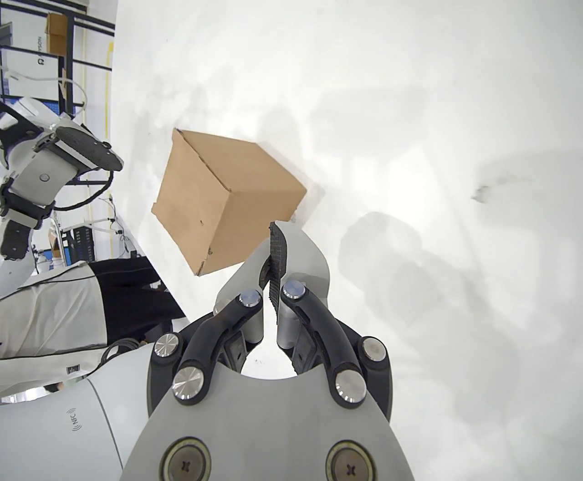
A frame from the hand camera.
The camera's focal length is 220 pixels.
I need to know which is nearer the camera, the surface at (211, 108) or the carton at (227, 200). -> carton at (227, 200)
